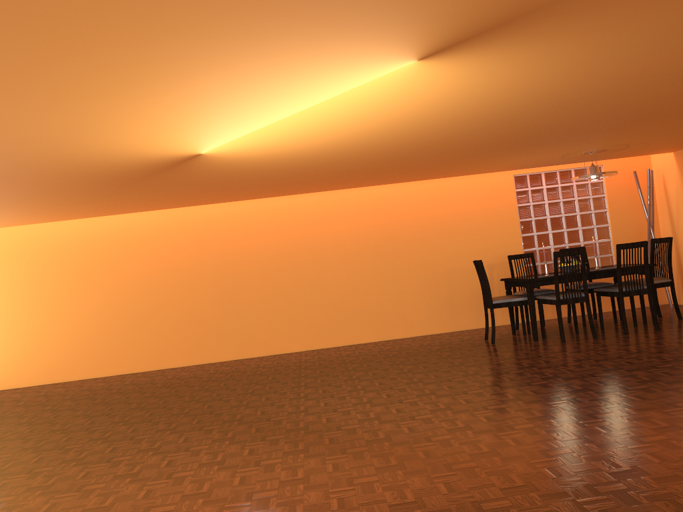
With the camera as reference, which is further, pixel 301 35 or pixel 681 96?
pixel 681 96

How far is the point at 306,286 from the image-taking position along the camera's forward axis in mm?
6694

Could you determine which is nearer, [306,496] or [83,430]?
[306,496]

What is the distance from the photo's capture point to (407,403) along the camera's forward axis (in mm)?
3699

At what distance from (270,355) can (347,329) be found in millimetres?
909

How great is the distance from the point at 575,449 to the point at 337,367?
2976mm

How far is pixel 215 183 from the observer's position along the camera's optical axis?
195 inches

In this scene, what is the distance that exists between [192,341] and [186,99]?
4.43 m

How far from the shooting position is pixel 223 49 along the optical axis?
211cm

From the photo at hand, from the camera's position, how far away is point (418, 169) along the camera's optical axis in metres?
5.55

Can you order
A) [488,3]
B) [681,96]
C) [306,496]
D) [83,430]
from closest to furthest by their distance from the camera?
[488,3], [306,496], [681,96], [83,430]

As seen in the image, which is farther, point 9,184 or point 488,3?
point 9,184

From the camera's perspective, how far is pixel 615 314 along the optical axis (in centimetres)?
598

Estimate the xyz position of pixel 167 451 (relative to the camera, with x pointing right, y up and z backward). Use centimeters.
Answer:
(-96, -108, -327)

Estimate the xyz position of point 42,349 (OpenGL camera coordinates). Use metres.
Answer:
(-3.29, -1.03, -6.50)

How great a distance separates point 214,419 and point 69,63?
252cm

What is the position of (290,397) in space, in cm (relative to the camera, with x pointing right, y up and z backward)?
(-37, -103, -430)

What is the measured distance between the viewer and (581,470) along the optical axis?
7.52ft

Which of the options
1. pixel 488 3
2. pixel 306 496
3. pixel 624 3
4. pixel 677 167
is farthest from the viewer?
pixel 677 167

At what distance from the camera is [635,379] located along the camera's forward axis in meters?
3.59

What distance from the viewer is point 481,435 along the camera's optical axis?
2883mm

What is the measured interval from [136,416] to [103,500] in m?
1.73

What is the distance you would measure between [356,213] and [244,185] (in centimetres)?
185
